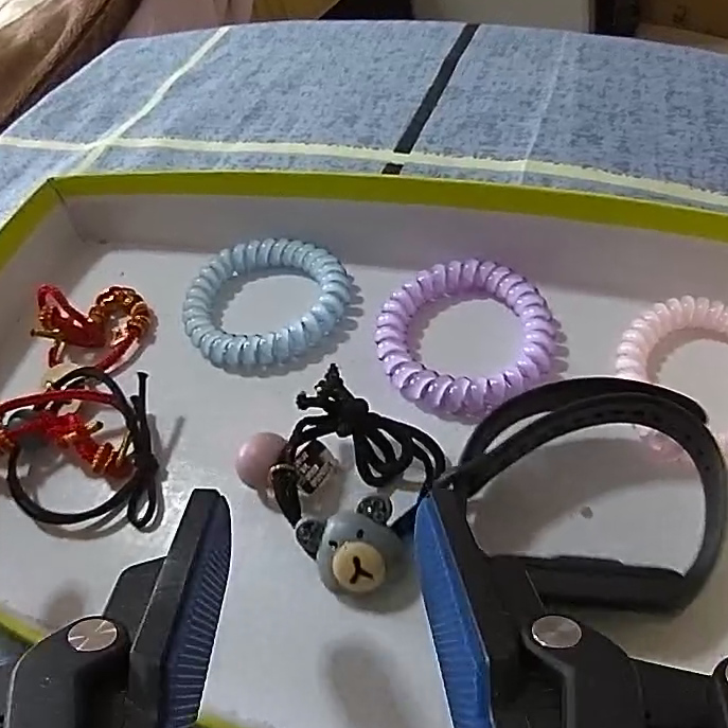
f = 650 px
<question>How do I get the light blue coil at pixel <266, 254> to the location of the purple coil at pixel <442, 393>? Answer in camera directions: left/right, up/down, forward/back.
[1] left by 5.0 cm, down by 4.3 cm and back by 5.1 cm
[2] right by 5.0 cm, down by 4.3 cm and back by 5.1 cm
[3] left by 5.0 cm, up by 4.3 cm and back by 5.1 cm
[4] right by 5.0 cm, up by 4.3 cm and back by 5.1 cm</question>
<answer>2</answer>
<question>Given a maximum jaw aperture of 4 cm, is the light blue coil at pixel <266, 254> too wide to be grasped between the jaws?
[1] Yes
[2] No</question>
<answer>1</answer>
